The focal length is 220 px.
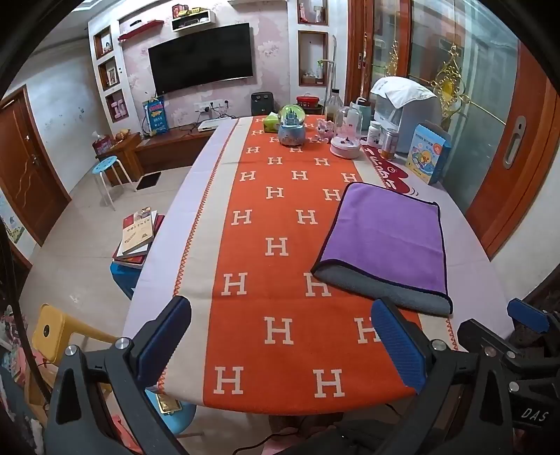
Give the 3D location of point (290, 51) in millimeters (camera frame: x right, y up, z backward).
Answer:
(113, 1799, -1511)

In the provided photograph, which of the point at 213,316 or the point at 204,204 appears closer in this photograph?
the point at 213,316

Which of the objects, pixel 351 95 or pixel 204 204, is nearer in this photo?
pixel 204 204

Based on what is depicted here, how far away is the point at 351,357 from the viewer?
28.6cm

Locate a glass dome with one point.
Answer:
[346,134]

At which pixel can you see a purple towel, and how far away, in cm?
(388, 234), 44.3 cm

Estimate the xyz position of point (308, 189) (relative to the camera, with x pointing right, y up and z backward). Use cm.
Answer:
(7.9, 12.5, -56.2)

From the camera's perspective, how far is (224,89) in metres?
1.88

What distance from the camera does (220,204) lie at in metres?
0.54

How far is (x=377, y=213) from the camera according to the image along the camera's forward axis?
1.602 ft

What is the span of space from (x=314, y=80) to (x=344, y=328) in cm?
228.3

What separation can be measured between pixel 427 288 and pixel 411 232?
6.05 inches

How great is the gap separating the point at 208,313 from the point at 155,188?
205.7 centimetres

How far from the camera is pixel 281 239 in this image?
0.45 m

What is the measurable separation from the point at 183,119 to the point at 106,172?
1185mm

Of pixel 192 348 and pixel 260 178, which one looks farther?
pixel 260 178

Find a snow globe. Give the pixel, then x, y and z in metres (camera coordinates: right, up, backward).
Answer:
(291, 125), at (0.043, 0.394, -0.694)

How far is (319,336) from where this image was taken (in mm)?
315

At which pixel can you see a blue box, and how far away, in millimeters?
(428, 153), 539 millimeters

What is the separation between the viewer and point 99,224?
1.64 metres

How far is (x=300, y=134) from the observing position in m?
0.71
